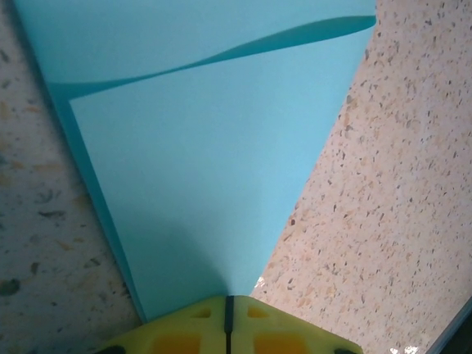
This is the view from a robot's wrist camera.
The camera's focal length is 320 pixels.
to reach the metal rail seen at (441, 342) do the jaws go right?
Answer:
yep
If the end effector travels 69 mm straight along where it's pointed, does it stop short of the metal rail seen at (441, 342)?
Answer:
yep
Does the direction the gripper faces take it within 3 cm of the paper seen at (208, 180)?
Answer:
nope
